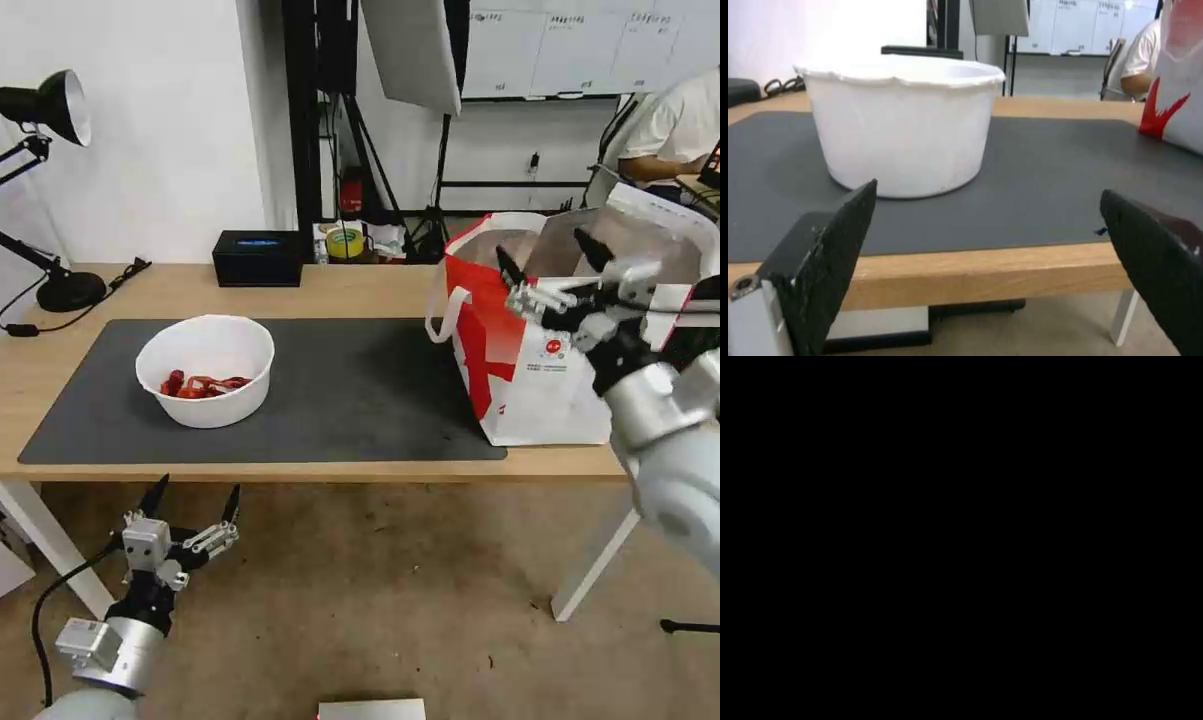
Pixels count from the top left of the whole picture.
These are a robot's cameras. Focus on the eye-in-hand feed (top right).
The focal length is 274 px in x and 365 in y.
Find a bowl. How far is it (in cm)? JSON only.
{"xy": [902, 126], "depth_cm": 25.9}
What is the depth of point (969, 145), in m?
0.300
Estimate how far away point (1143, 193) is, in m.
0.331
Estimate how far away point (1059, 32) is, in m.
2.754
